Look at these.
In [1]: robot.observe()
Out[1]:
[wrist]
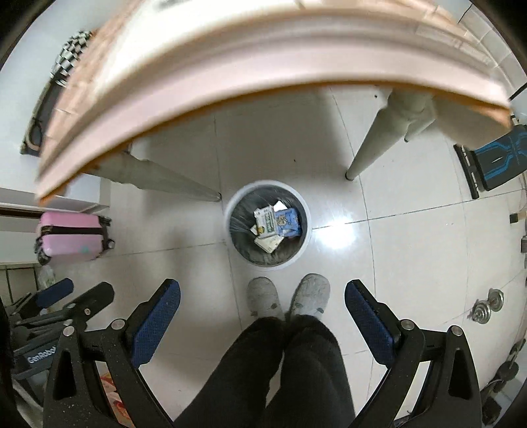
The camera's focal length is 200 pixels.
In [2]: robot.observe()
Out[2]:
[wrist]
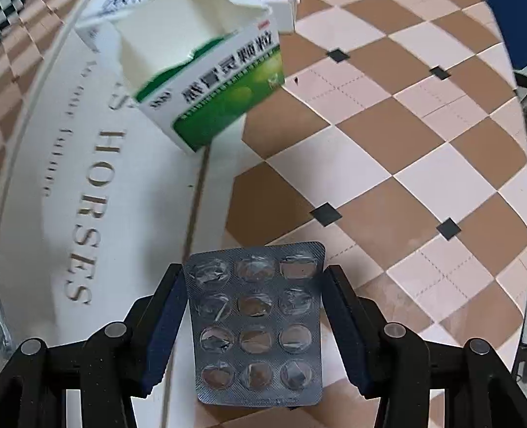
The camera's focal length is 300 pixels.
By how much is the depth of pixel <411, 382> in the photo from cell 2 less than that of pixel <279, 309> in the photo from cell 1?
0.725 metres

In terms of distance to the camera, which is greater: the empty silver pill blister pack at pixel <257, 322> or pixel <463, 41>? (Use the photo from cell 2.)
pixel <463, 41>

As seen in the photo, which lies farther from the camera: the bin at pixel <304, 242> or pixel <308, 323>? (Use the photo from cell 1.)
pixel <308, 323>

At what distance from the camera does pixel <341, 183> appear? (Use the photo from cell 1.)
about 0.791 metres

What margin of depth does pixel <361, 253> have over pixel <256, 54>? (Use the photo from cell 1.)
about 0.650 metres

